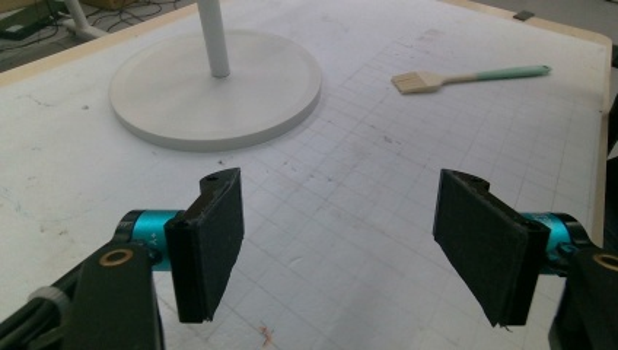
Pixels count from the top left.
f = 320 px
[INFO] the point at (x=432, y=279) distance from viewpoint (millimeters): 196
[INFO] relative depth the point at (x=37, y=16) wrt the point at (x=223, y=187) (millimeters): 1550
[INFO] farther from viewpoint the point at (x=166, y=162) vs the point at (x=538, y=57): point at (x=538, y=57)
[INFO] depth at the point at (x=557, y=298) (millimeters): 192
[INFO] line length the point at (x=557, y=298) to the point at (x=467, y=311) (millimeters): 60
